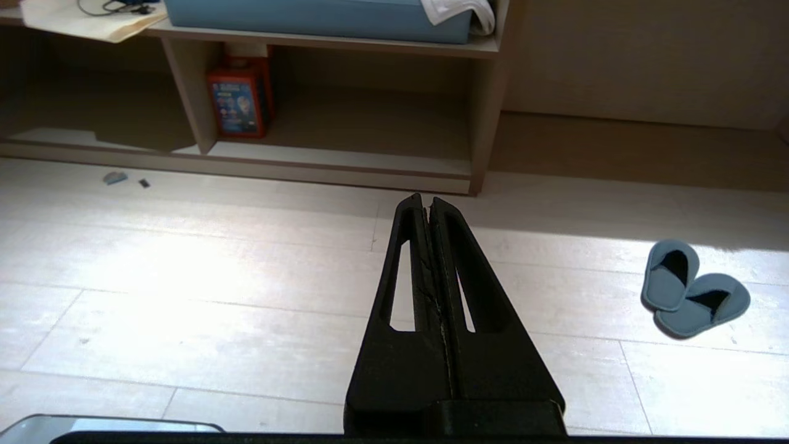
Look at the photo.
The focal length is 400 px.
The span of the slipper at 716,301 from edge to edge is 0.104 metres.
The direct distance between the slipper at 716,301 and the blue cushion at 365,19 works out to 1.030 metres.
